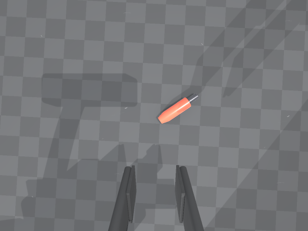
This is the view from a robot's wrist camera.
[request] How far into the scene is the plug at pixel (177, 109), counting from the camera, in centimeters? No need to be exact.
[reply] 13 cm.
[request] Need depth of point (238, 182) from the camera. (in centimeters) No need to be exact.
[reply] 14 cm.
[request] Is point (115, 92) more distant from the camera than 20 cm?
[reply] No.
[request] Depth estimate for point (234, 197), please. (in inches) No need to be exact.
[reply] 6 in.
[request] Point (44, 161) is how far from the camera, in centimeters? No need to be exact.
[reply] 15 cm.
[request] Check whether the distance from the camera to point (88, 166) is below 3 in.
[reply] No.
